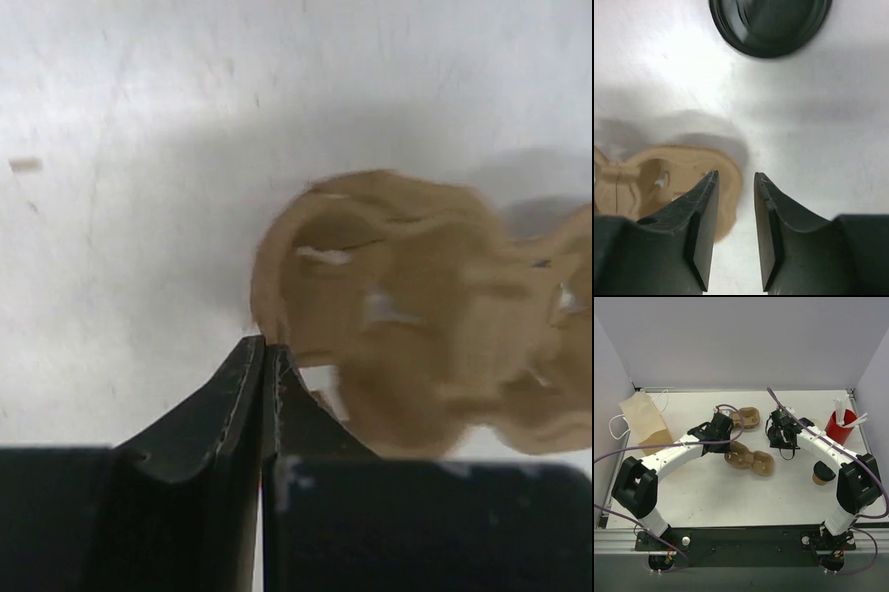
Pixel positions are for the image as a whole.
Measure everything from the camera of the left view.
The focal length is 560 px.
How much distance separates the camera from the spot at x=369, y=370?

207mm

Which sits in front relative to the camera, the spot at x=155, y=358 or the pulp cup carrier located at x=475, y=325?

the pulp cup carrier located at x=475, y=325

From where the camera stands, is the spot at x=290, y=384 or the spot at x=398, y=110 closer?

the spot at x=290, y=384

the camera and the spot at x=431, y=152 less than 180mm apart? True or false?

false

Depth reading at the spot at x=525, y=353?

205mm

